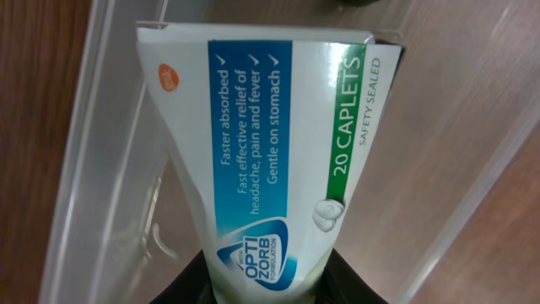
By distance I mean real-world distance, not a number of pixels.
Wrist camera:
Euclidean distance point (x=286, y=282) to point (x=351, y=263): 184 mm
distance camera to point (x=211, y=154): 57 mm
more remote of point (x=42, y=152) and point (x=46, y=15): point (x=42, y=152)
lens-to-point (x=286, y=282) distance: 67 mm
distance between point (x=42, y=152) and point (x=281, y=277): 200 mm
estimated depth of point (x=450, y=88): 184 mm
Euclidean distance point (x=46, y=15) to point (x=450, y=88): 256 mm
